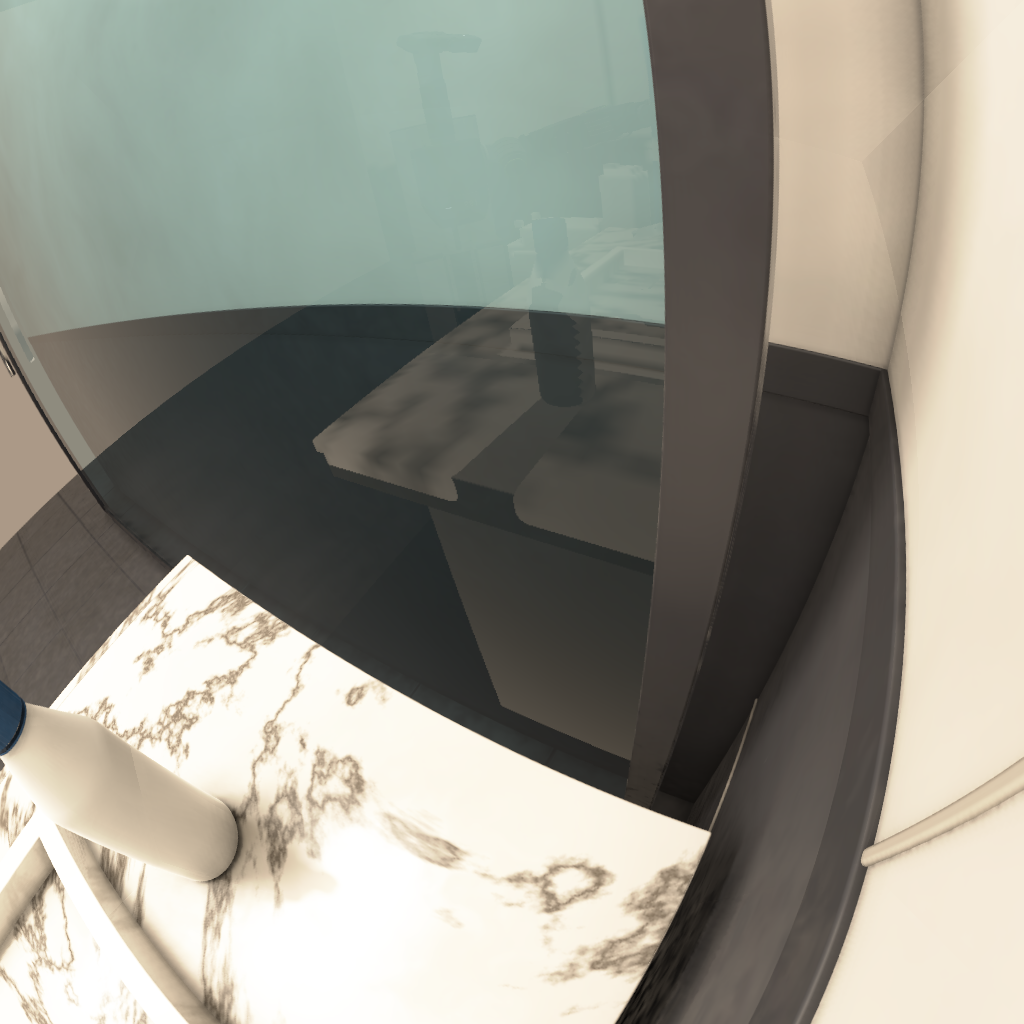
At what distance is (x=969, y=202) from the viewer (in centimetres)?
11.6

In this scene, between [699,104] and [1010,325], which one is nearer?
[1010,325]

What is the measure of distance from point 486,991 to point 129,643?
47.0 centimetres

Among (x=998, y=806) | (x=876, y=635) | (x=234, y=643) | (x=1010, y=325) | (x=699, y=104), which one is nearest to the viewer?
(x=998, y=806)

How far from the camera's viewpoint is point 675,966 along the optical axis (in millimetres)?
263

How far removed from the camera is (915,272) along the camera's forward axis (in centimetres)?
20.7

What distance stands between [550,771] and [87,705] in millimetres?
462

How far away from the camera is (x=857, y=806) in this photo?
0.119 metres

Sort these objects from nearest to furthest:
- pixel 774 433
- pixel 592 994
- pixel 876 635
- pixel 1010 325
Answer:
1. pixel 1010 325
2. pixel 876 635
3. pixel 592 994
4. pixel 774 433

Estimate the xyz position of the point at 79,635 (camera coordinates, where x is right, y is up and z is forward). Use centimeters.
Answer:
(-178.8, -51.1, 157.4)

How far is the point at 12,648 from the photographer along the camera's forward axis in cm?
155.6

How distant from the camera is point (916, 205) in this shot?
0.646 ft

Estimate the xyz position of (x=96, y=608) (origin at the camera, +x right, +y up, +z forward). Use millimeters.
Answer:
(-1762, -409, 1676)

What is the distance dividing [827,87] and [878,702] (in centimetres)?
30.9

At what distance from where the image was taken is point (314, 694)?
1.221 feet

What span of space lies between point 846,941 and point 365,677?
0.360 meters

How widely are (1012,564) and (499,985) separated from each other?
1.024 feet

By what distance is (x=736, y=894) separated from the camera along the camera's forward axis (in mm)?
227

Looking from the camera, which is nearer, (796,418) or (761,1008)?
(761,1008)

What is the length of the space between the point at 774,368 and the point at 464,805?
1.186ft

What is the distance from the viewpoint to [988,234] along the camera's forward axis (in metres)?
0.103

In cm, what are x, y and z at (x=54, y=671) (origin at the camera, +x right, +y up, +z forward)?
(-184.9, -64.5, 144.5)

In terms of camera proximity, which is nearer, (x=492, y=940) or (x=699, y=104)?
(x=699, y=104)
